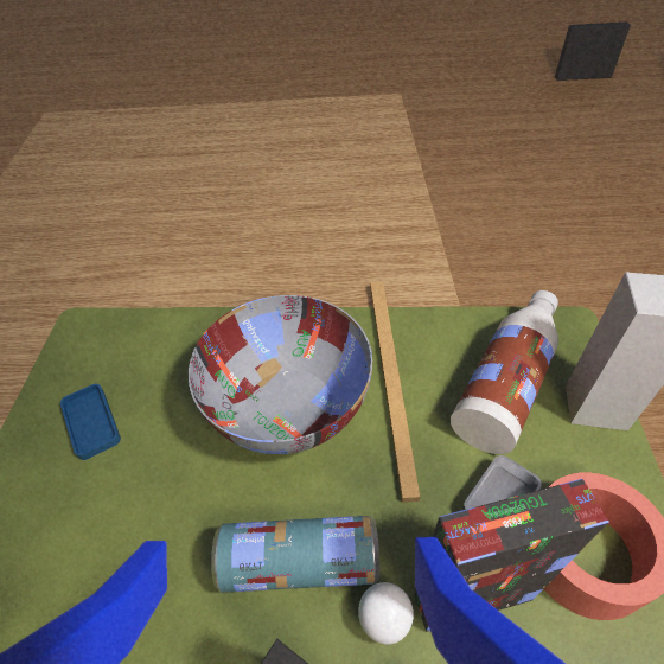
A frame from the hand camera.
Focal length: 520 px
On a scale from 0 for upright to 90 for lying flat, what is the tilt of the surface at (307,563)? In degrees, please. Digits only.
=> 54
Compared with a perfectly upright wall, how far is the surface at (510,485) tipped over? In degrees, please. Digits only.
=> 90
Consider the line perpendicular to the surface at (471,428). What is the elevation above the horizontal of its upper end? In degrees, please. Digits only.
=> 0
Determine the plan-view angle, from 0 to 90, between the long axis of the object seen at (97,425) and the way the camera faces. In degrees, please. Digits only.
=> 28
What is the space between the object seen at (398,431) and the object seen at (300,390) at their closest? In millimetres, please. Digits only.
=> 40
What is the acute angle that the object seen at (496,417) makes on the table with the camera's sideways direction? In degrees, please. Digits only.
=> 58
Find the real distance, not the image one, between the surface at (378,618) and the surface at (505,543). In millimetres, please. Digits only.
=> 150
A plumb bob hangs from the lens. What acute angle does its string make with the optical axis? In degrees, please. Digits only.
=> 41
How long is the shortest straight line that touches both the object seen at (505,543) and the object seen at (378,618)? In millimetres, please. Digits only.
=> 8
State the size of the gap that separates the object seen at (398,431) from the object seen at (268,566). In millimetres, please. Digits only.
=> 42
